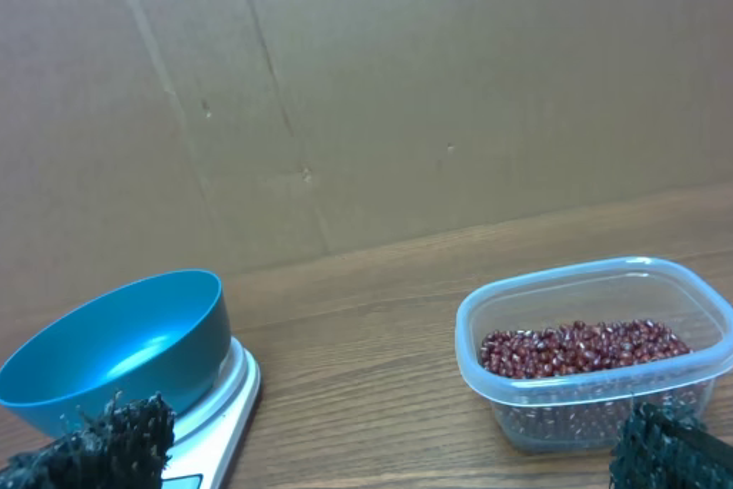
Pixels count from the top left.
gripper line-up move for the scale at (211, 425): Left by 14.4 cm, then down by 19.3 cm
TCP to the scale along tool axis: 19.3 cm
